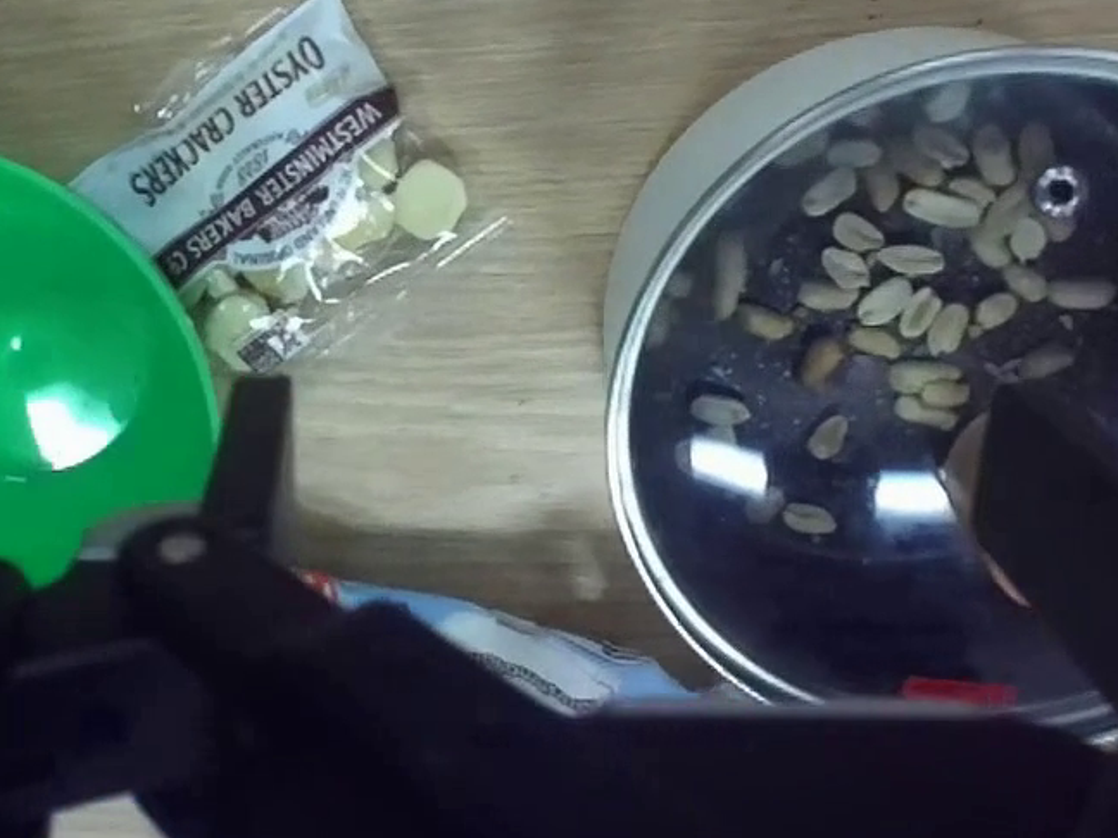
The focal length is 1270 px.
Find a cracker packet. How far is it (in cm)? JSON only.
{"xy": [283, 193], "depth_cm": 35.1}
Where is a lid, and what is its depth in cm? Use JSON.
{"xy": [1051, 219], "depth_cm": 34.5}
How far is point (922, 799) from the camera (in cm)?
8.7
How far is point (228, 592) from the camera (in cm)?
10.8
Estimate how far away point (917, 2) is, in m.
0.339
